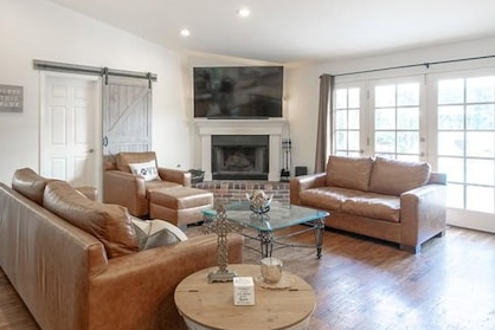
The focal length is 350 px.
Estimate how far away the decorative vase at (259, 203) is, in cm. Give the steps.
Edge pixels: (246, 197), (273, 197)
Physical size ≈ 23.2 cm
Apparent size = 273 - 246 = 27 px
Distance from the camera = focal length · physical size / apparent size = 350 · 23.2 / 27 = 300.7 cm
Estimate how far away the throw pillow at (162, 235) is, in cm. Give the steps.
Edge pixels: (136, 235), (186, 235)
Physical size ≈ 27.4 cm
Apparent size = 186 - 136 = 50 px
Distance from the camera = focal length · physical size / apparent size = 350 · 27.4 / 50 = 191.8 cm
